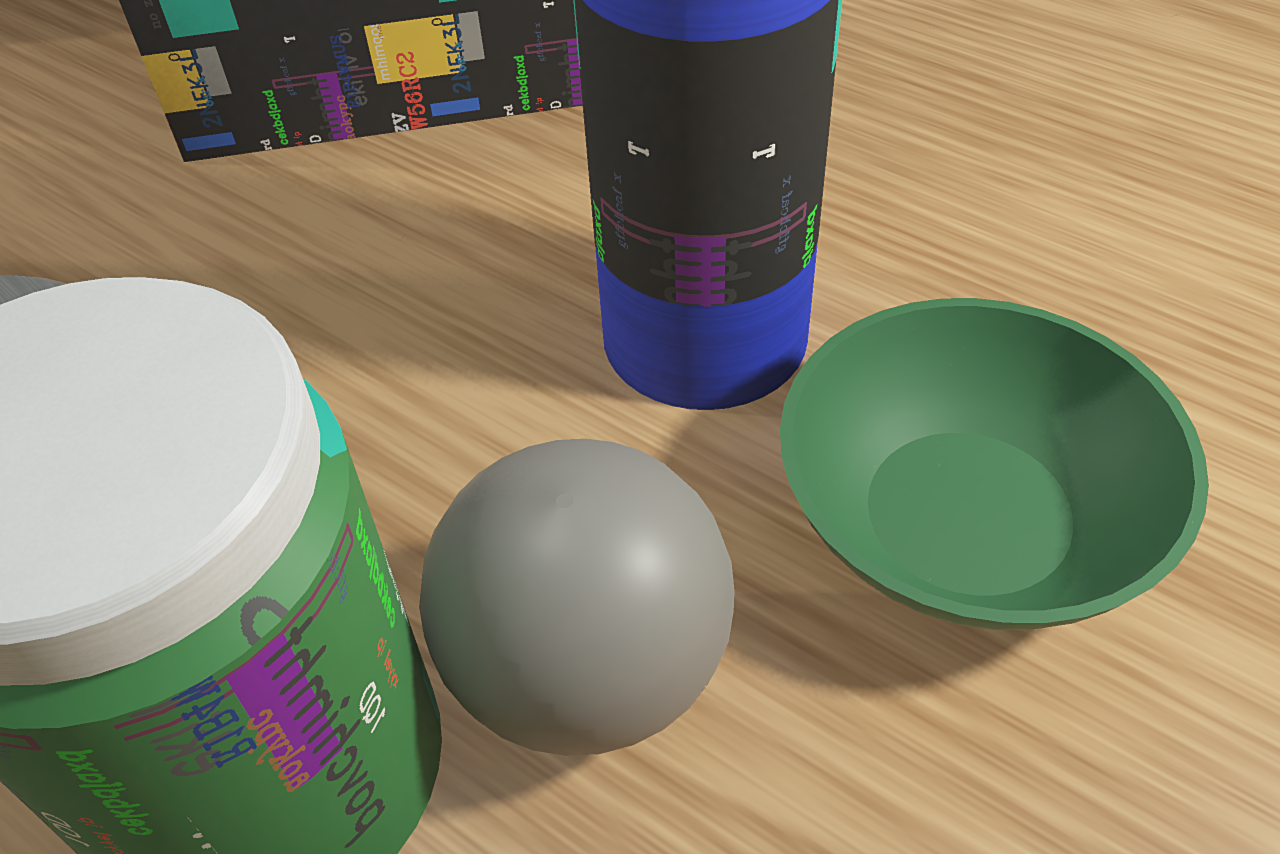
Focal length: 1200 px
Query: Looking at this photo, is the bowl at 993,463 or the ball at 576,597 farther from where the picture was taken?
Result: bowl
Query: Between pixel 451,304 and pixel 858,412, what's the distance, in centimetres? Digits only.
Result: 13
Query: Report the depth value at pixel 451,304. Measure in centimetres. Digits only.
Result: 36
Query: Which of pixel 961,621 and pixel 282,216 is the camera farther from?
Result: pixel 282,216
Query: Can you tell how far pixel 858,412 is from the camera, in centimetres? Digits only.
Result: 31
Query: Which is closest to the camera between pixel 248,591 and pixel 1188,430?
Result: pixel 248,591
